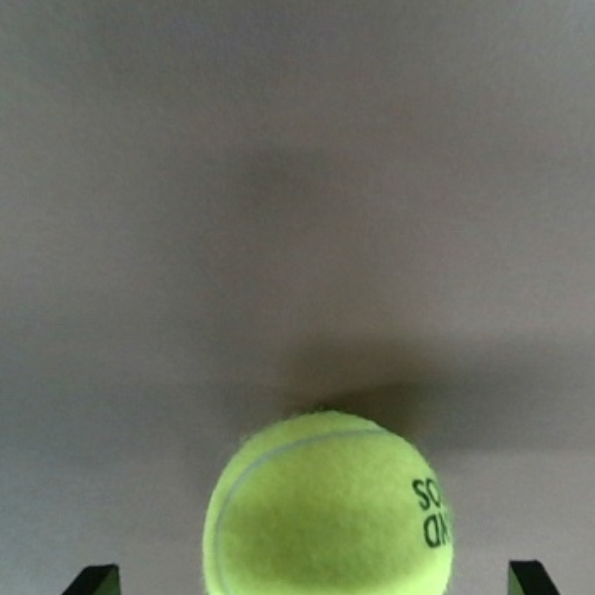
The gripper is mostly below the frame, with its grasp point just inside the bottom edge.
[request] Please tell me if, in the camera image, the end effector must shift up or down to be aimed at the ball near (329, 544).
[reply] up
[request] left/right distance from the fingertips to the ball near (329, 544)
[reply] 0.4 cm right
